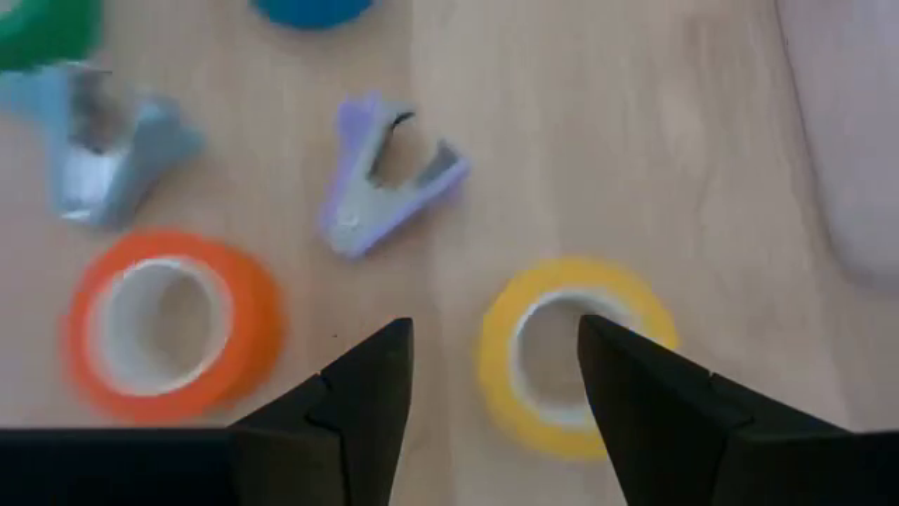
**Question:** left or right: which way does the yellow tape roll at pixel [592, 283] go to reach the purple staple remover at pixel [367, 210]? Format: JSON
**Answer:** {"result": "left"}

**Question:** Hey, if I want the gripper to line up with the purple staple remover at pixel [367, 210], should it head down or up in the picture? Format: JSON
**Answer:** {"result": "up"}

